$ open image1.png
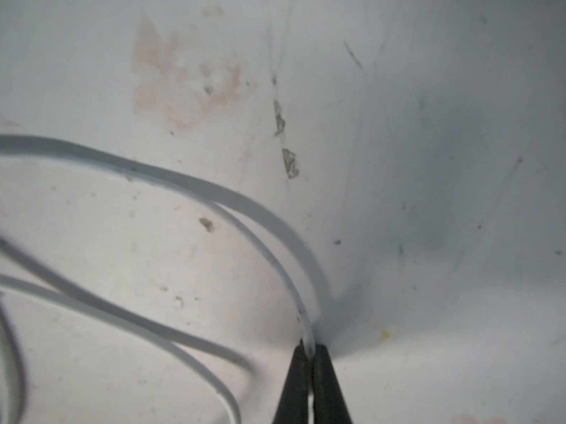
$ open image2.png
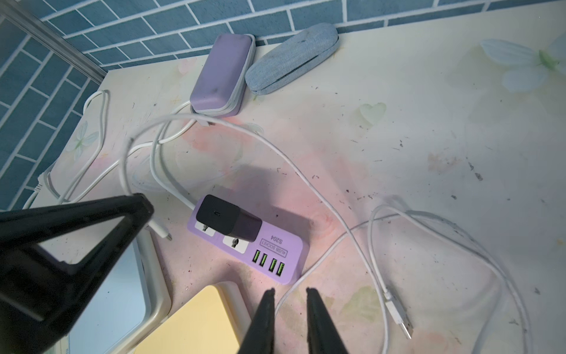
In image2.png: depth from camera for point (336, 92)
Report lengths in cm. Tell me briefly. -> Estimated at 30.6 centimetres.
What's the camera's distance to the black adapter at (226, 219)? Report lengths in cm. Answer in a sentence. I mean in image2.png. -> It's roughly 19.4 centimetres from the lens.
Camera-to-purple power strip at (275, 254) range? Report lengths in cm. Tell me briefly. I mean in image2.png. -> Estimated at 21.9 centimetres.
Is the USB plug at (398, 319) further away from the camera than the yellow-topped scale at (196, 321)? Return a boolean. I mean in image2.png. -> false
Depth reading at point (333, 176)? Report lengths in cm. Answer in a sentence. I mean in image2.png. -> The depth is 26.1 centimetres.
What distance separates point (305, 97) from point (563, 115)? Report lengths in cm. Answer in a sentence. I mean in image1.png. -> I get 9.1 centimetres.
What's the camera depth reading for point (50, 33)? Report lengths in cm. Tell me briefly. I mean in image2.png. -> Somewhere near 48.4 centimetres.
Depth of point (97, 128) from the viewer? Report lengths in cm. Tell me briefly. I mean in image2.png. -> About 49.0 centimetres.
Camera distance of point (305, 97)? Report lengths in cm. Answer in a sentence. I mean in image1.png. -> I'd estimate 7.3 centimetres.
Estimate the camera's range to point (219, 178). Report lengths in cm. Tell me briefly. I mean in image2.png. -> Close to 31.8 centimetres.
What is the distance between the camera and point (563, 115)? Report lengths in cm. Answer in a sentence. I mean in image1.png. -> I'd estimate 7.6 centimetres.
